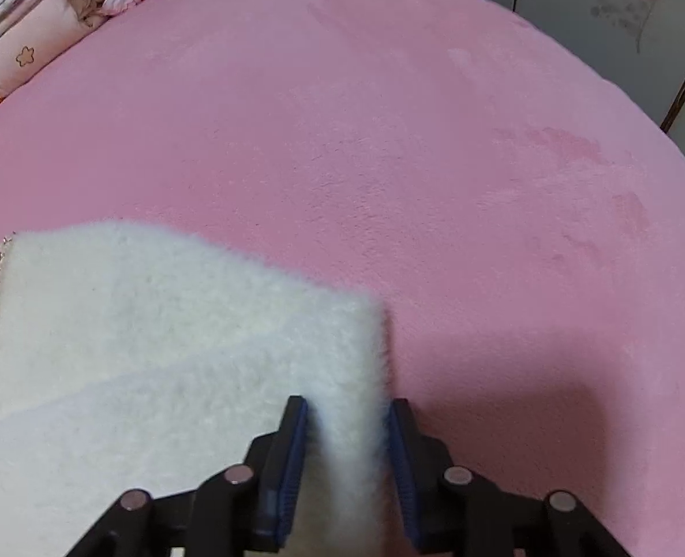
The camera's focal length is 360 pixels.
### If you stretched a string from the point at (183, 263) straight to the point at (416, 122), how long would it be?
14 centimetres

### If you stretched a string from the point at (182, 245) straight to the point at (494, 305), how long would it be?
13 centimetres

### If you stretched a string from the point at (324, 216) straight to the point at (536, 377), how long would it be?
10 centimetres

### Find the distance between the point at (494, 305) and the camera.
12 centimetres

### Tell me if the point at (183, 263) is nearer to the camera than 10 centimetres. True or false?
False

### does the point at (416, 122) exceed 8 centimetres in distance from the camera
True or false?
True

